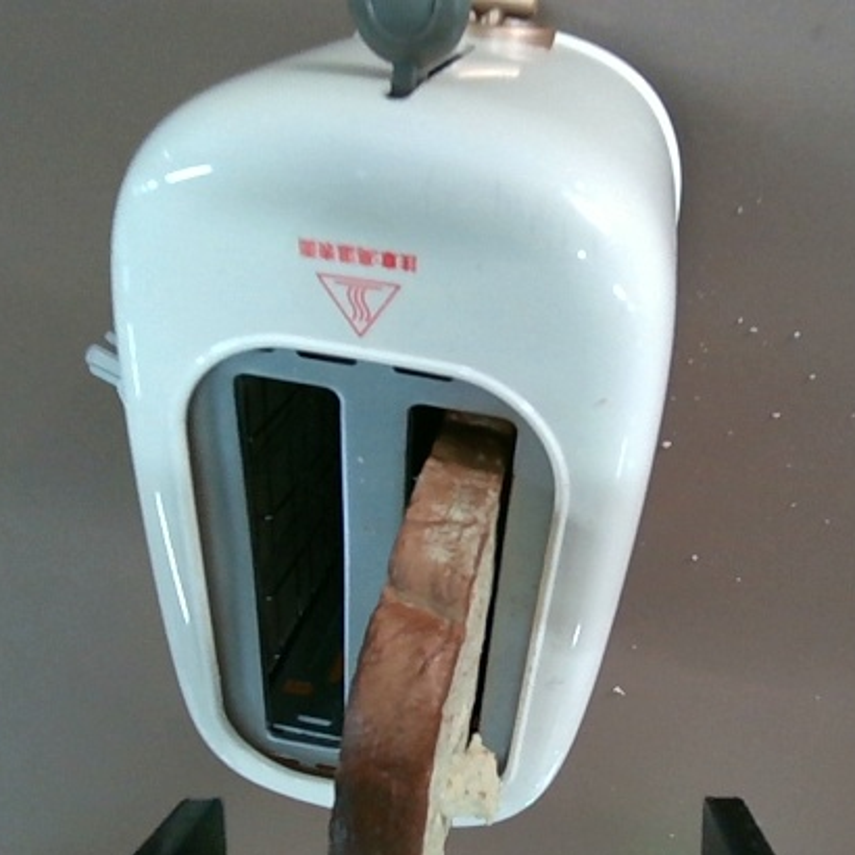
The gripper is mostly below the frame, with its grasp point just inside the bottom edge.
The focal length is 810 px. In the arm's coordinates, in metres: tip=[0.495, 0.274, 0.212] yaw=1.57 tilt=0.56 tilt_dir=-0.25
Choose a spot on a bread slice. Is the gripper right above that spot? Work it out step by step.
Bread slice: pixel (411, 772)
Spot straight below the gripper: (510, 619)
Offset right in the picture: about -0.008 m
Offset up in the picture: about 0.021 m (measured in the arm's xy plane; from this camera angle, the point appears below the landing spot)
Picture right, in the arm's axes = (cos(yaw), sin(yaw)) = (cos(1.57), sin(1.57)) = (0.001, 1.000)
Picture up, in the arm's axes = (-sin(yaw), cos(yaw)) = (-1.000, 0.001)
Move = offset right * picture right + offset up * picture up = -0.008 * (0.001, 1.000) + 0.021 * (-1.000, 0.001) = (-0.021, -0.008) m
Target = tip + move = (0.495, 0.274) + (-0.021, -0.008) = (0.474, 0.266) m
Length of the move = sqrt((-0.021)^2 + (-0.008)^2) = 0.022 m
Lined up (within 0.02 m)? 0.022 >= 0.02, so no
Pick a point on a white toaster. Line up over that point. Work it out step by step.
White toaster: pixel (351, 261)
Spot straight below the gripper: (510, 619)
Offset right in the picture: about -0.029 m
Offset up in the picture: about 0.093 m
Picture right, in the arm's axes = (cos(yaw), sin(yaw)) = (cos(1.57), sin(1.57)) = (0.001, 1.000)
Picture up, in the arm's axes = (-sin(yaw), cos(yaw)) = (-1.000, 0.001)
Move = offset right * picture right + offset up * picture up = -0.029 * (0.001, 1.000) + 0.093 * (-1.000, 0.001) = (-0.093, -0.029) m
Target = tip + move = (0.495, 0.274) + (-0.093, -0.029) = (0.402, 0.245) m
Length of the move = sqrt((-0.093)^2 + (-0.029)^2) = 0.097 m
Lined up to begin with (within 0.02 m)? 0.097 >= 0.02, so no
